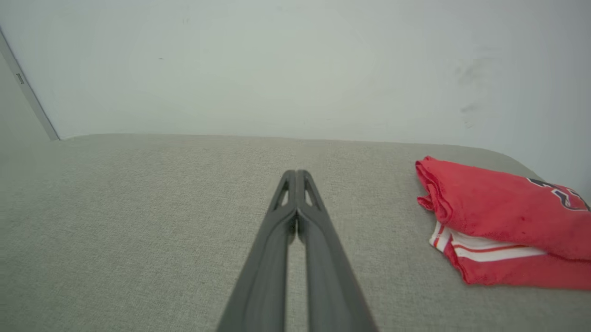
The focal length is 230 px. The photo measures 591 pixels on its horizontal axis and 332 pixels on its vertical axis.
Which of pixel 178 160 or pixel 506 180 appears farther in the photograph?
pixel 178 160

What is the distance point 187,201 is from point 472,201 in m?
0.34

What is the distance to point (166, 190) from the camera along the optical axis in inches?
12.87

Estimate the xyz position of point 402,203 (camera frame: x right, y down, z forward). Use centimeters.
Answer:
(13.9, 5.3, 28.6)

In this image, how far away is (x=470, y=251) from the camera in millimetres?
214

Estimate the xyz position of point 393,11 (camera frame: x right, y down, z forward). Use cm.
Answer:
(22.6, -34.4, 50.3)

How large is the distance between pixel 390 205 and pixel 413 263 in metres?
0.08

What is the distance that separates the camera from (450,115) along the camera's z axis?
1.928ft

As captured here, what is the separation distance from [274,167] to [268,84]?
0.35 metres

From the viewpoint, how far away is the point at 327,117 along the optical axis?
0.65 m

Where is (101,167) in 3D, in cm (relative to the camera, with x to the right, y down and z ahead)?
(-35.2, 0.9, 40.1)

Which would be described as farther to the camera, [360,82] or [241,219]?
[360,82]

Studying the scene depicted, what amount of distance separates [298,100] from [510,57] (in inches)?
20.30

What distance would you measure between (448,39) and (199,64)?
0.64 metres

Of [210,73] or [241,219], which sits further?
[210,73]

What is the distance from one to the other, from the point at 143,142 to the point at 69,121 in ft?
2.12

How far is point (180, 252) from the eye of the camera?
23.5 centimetres

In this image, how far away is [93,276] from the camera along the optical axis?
217 mm

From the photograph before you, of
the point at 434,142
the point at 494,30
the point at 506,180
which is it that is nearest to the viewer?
the point at 506,180

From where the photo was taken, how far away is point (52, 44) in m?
0.69

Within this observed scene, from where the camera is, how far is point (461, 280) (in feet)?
0.66

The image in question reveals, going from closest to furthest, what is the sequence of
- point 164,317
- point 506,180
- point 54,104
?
point 164,317 → point 506,180 → point 54,104

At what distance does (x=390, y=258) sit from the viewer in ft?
0.72
